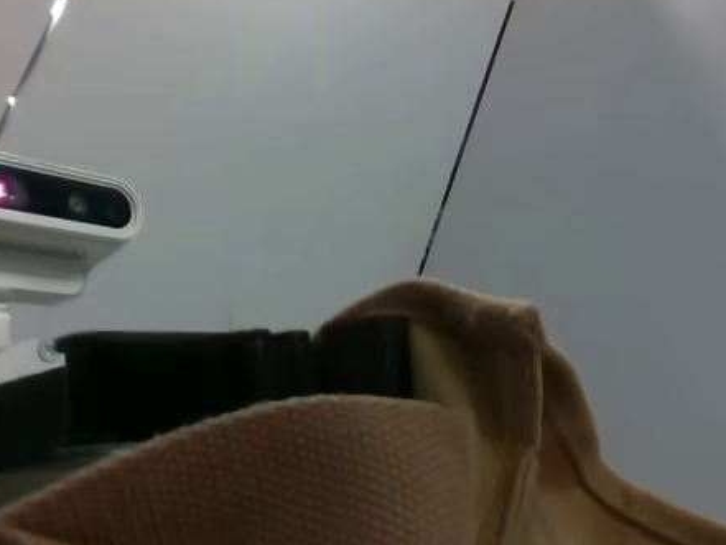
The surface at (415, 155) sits 92.3 centimeters from the camera.
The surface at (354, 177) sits 89.5 centimeters from the camera.
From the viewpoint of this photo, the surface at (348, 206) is 89.0 centimeters away.
